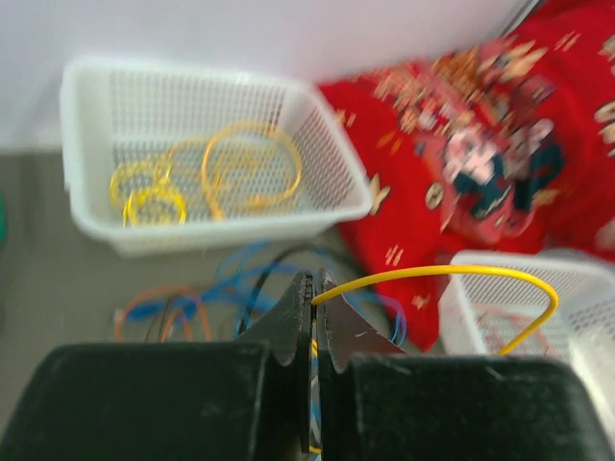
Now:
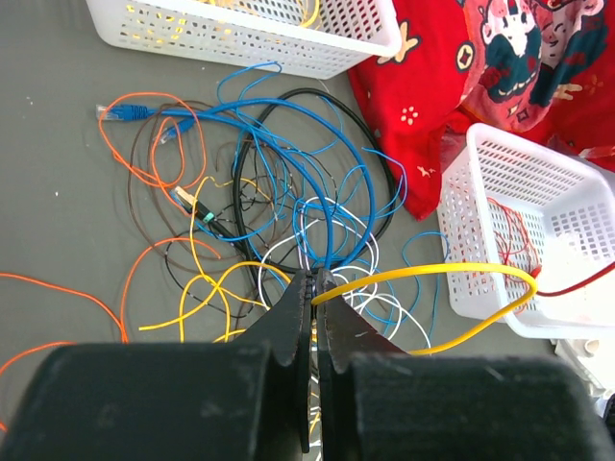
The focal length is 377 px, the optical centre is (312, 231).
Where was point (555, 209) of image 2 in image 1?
[570, 307]
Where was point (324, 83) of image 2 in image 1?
[313, 239]
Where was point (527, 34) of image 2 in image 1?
[490, 160]
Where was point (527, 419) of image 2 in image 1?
on the gripper
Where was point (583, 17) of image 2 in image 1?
[536, 140]
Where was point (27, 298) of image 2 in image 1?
out of view
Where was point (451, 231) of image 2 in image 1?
hidden
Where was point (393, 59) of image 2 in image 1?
[368, 213]
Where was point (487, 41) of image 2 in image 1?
[450, 181]
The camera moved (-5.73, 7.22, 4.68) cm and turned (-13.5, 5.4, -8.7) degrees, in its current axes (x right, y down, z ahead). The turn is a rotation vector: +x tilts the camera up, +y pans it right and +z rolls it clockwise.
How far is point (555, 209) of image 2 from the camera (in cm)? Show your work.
Same point in image 1: (570, 307)
Lens distortion: small
Corrected for the turn = (570, 307) rotated by (13.5, -5.4, 8.7) degrees = (508, 248)
Shift in x = 508 − 555 = -47 px
Pixels from centre = 508 − 312 = 196 px
Depth = (focal length × move right − pixels from centre × move ahead) ÷ shift = (377 × (-5.73) − 196 × 4.68) ÷ (-47) = (-2160.21 − 917.28) ÷ (-47) = -3077.49 ÷ (-47) = 65.5 cm
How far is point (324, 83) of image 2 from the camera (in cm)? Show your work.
Same point in image 1: (313, 239)
Lens distortion: small
Corrected for the turn = (313, 239) rotated by (13.5, -5.4, 8.7) degrees = (283, 146)
Shift in y = 146 − 83 = 63 px
Pixels from centre = 146 − 231 = -85 px
Depth = (focal length × move down − pixels from centre × move ahead) ÷ shift = (377 × 7.22 − (-85) × 4.68) ÷ 63 = (2721.94 − (-397.8)) ÷ 63 = 3119.74 ÷ 63 = 49.5 cm
